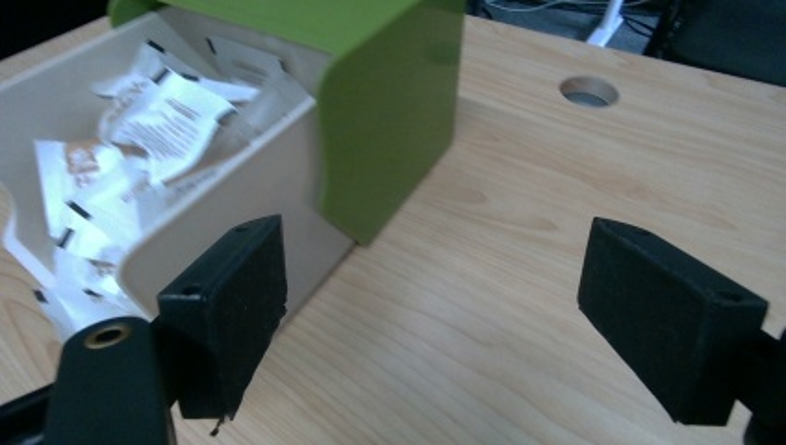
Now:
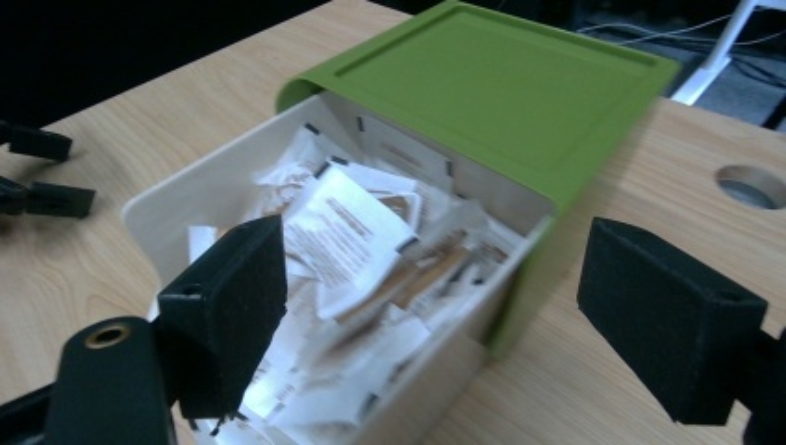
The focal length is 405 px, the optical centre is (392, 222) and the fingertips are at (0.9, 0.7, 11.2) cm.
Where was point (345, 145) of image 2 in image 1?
[199, 67]
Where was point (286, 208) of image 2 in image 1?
[125, 109]
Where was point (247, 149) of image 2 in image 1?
[85, 63]
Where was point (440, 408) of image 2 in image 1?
[305, 288]
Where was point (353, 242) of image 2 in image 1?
[185, 126]
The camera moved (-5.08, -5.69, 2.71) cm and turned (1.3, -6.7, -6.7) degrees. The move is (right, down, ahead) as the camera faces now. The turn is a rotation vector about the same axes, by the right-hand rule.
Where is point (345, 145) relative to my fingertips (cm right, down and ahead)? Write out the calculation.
In image 1: (199, 67)
Lens distortion: small
With the camera's turn undone = (199, 67) rotated by (-1.3, 6.7, 6.7) degrees = (273, 66)
Parallax in y = 66 - 145 = -79 px
Pixels from centre = 66 - 222 = -156 px
Depth = (focal length * move down - pixels from centre * move ahead) / parallax = (405 * (-5.69) - (-156) * 2.71) / (-79) = (-2304.45 - (-422.76)) / (-79) = -1881.69 / (-79) = 23.8 cm
Right of the camera = (x - centre x) * depth / focal length = (345 - 392) * 23.8 / 405 = -2.8 cm
Down from the camera = (y - centre y) * depth / focal length = (145 - 222) * 23.8 / 405 = -4.5 cm
From the fingertips = (right, down, depth) - fingertips = (-2.8, -4.5, 23.8) - (0.9, 0.7, 11.2) = (-3.7, -5.2, 12.6) cm
Is that point where the fingertips would close? no
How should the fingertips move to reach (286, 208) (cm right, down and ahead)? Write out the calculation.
In image 1: (125, 109)
Lens distortion: small
With the camera's turn undone = (125, 109) rotated by (-1.3, 6.7, 6.7) degrees = (203, 100)
Parallax in y = 100 - 208 = -108 px
Pixels from centre = 100 - 222 = -122 px
Depth = (focal length * move down - pixels from centre * move ahead) / parallax = (405 * (-5.69) - (-122) * 2.71) / (-108) = (-2304.45 - (-330.62)) / (-108) = -1973.83 / (-108) = 18.3 cm
Right of the camera = (x - centre x) * depth / focal length = (286 - 392) * 18.3 / 405 = -4.8 cm
Down from the camera = (y - centre y) * depth / focal length = (208 - 222) * 18.3 / 405 = -0.6 cm
From the fingertips = (right, down, depth) - fingertips = (-4.8, -0.6, 18.3) - (0.9, 0.7, 11.2) = (-5.7, -1.3, 7.1) cm
Is that point where the fingertips would close? no
